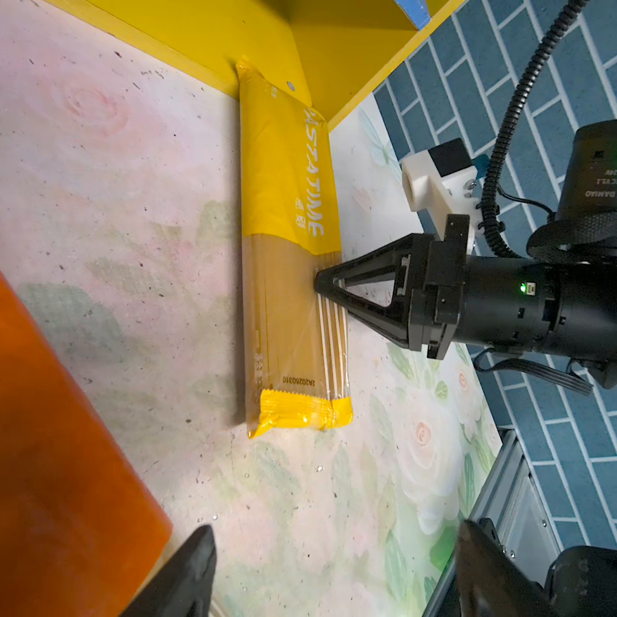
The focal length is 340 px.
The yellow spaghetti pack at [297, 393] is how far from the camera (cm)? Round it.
21 cm
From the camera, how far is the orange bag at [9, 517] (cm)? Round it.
11 cm
